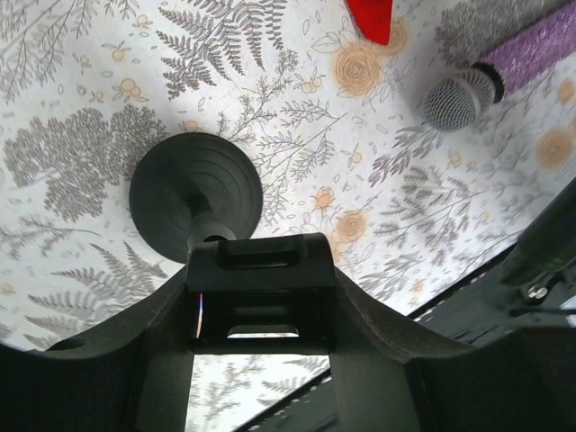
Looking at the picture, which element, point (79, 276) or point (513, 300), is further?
point (513, 300)

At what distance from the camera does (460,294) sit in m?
0.404

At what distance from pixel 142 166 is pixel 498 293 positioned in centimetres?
37.3

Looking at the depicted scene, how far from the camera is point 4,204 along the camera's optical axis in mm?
309

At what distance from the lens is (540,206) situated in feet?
1.330

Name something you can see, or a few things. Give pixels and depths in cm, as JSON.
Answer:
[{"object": "stand", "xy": [184, 180], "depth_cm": 31.5}]

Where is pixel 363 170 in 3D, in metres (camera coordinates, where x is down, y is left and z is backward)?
(-0.042, -0.069, -0.363)

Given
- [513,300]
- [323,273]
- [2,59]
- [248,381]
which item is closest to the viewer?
[323,273]

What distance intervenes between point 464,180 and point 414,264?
95 millimetres

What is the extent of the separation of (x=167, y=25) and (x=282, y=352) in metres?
0.286

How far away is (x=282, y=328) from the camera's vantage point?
0.131 metres

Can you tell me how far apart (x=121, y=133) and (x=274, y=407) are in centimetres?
30.1

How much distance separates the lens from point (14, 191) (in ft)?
1.013

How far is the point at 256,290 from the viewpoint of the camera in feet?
0.401

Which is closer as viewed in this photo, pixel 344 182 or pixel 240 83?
pixel 240 83

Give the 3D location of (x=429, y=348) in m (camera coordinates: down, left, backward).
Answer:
(0.023, -0.025, -0.069)

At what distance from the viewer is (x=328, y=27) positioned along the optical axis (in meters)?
0.333

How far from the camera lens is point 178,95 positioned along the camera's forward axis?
32.0cm
